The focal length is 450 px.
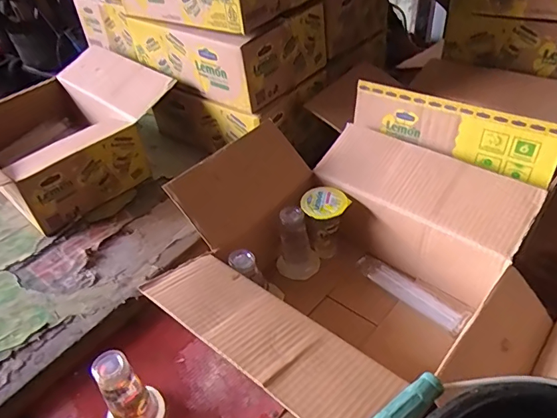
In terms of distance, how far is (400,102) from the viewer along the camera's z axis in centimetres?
76.7

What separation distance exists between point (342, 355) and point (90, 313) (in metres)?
0.406

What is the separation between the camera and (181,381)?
639 millimetres

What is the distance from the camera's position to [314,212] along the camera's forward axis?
716 millimetres

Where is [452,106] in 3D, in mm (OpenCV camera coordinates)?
(275, -161, 706)

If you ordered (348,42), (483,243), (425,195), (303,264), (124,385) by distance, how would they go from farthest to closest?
(348,42)
(303,264)
(425,195)
(483,243)
(124,385)

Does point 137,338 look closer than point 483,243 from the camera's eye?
No

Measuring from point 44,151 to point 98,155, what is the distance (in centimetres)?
10.7

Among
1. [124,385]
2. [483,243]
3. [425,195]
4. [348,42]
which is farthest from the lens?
[348,42]

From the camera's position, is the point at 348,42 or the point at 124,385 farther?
the point at 348,42

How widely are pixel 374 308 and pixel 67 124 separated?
80.3 cm

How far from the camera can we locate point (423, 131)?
758mm

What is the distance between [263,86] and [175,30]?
0.665 feet

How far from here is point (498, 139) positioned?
2.245 feet

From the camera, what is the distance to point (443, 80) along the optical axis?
3.342 feet

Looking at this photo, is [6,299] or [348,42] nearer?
[6,299]

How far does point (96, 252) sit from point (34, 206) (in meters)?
0.141

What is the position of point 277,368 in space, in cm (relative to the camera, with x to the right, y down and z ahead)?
(-0.1, 16.8, 47.3)

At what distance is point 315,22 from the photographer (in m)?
0.908

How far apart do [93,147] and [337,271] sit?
0.494 metres

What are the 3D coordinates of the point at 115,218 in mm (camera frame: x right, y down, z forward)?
(-307, 18, 852)

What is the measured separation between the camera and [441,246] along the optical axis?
654mm

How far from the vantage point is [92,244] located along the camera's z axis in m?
0.791
